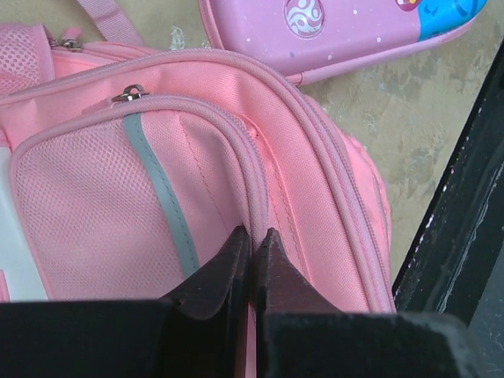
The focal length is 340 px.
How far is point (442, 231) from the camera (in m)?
0.402
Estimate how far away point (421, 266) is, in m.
0.392
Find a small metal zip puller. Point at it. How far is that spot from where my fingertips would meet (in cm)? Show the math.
Where the fingertips would meet: pixel (257, 236), depth: about 14.8 cm
Small metal zip puller: pixel (128, 95), depth: about 15.1 cm
Forward = object depth - fingertip depth = 15.1 - 14.8 = 0.3 cm
Right of the fingertips: about -5.7 cm
Down from the fingertips: about -6.2 cm
Distance = sqrt(forward^2 + right^2 + down^2) = sqrt(0.3^2 + (-5.7)^2 + (-6.2)^2) = 8.4 cm
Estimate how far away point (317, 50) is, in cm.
23.3
